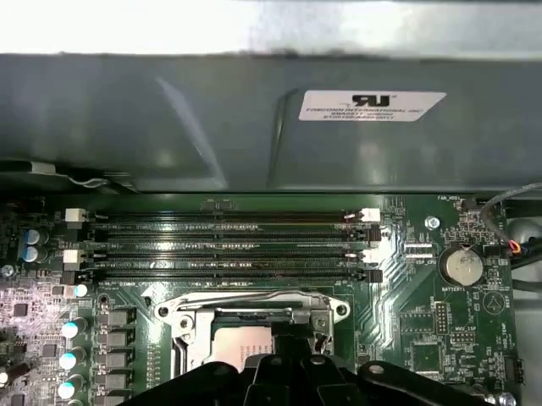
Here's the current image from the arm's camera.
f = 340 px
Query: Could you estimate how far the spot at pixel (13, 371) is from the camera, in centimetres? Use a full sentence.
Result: Measured from the camera, the spot at pixel (13, 371) is 16.4 centimetres away.
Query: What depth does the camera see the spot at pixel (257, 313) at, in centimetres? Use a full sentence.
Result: The estimated depth of the spot at pixel (257, 313) from the camera is 17.5 centimetres.
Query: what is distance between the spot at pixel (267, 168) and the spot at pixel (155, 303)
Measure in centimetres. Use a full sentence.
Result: The vector from the spot at pixel (267, 168) to the spot at pixel (155, 303) has a length of 9.9 centimetres.
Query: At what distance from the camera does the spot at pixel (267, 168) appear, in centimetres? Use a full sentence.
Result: From the lens, the spot at pixel (267, 168) is about 13.2 centimetres away.
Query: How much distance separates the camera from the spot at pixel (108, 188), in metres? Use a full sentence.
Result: Seen from the camera, the spot at pixel (108, 188) lies at a depth of 0.176 metres.
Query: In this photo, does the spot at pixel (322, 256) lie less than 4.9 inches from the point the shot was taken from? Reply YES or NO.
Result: NO
